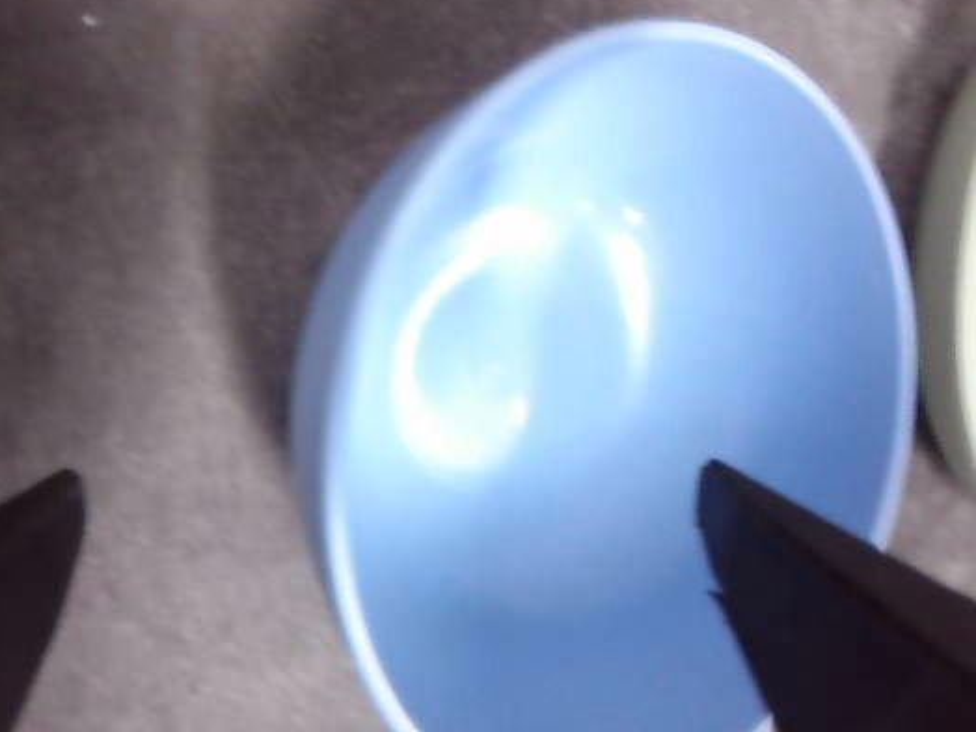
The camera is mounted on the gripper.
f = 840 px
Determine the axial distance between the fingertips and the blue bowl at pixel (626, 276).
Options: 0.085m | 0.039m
0.085m
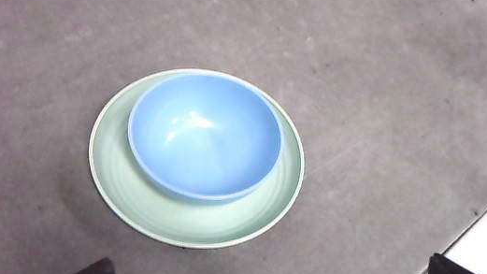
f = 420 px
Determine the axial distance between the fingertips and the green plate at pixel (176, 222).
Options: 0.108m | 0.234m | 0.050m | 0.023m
0.234m
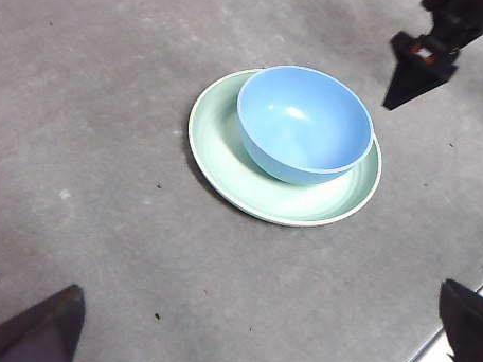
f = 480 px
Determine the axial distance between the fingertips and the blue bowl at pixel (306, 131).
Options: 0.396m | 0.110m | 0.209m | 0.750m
0.396m
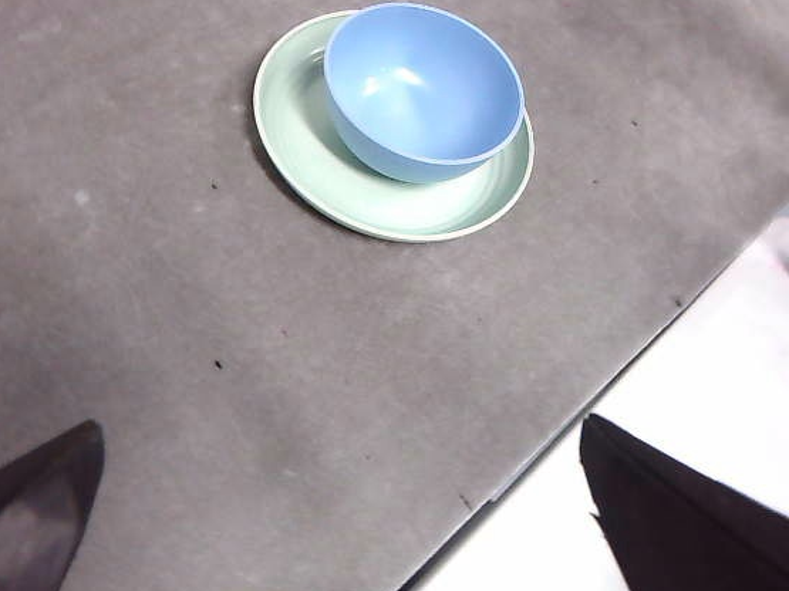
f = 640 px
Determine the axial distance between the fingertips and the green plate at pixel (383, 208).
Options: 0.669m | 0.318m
0.318m
